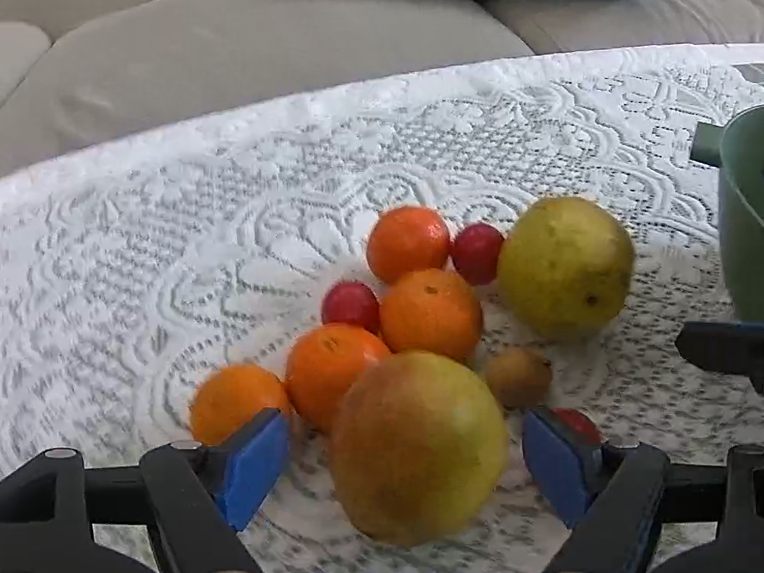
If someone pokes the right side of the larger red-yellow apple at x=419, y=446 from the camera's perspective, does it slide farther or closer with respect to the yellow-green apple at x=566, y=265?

farther

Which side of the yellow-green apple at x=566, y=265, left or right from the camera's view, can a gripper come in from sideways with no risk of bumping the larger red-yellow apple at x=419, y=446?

right

